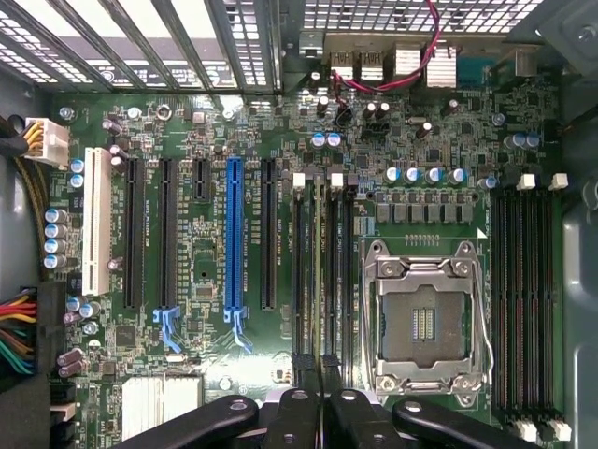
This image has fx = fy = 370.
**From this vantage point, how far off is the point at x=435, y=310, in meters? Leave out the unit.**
0.225

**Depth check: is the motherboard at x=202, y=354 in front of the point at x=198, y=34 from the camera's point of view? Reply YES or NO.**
NO

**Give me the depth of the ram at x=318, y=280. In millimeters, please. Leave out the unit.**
224

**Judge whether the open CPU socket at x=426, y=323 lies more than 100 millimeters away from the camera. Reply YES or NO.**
YES

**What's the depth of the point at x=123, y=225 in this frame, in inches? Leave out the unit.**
8.8

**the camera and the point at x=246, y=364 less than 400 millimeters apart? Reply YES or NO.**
YES

